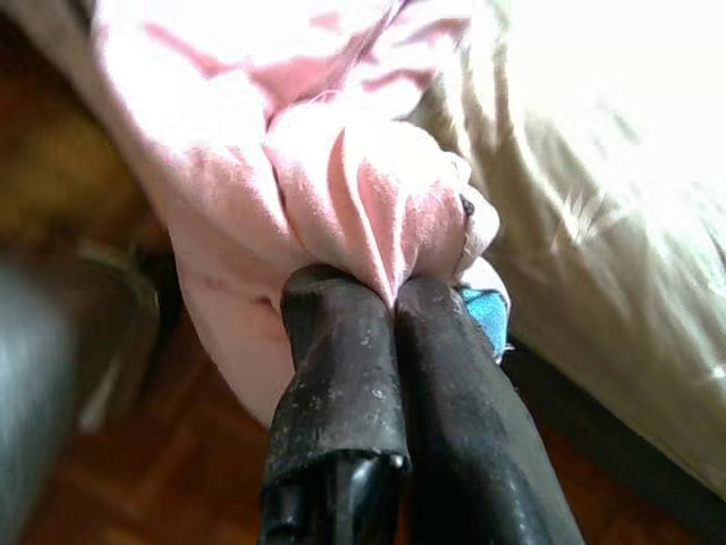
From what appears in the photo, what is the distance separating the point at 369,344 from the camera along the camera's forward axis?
0.199 feet

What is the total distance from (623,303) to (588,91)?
0.582 ft

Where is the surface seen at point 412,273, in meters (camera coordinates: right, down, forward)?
(0.010, 0.001, 0.084)

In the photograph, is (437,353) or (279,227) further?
(279,227)

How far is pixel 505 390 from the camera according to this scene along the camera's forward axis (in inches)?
2.42

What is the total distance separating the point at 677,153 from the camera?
13.61 inches

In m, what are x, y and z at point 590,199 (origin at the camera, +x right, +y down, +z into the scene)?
(0.170, -0.049, 0.329)

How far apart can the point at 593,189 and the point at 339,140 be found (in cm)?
29.8

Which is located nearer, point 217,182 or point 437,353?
point 437,353

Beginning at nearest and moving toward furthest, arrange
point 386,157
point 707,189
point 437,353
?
point 437,353
point 386,157
point 707,189

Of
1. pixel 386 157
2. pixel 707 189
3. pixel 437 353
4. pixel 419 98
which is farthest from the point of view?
pixel 707 189

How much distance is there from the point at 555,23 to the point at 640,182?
0.432 feet

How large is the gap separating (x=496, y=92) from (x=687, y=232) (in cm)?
19.9

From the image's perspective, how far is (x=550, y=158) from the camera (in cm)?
31.5

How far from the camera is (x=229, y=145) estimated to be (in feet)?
0.318

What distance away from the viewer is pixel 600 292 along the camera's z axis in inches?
14.72

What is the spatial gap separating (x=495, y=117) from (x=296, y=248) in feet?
0.837

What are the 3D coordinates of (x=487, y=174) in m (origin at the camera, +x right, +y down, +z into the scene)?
(0.092, -0.066, 0.323)

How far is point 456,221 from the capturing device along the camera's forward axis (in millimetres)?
88

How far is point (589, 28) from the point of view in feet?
1.028

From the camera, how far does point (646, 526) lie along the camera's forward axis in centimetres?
86.5

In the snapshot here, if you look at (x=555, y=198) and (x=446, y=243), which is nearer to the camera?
(x=446, y=243)

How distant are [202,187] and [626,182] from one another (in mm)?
333
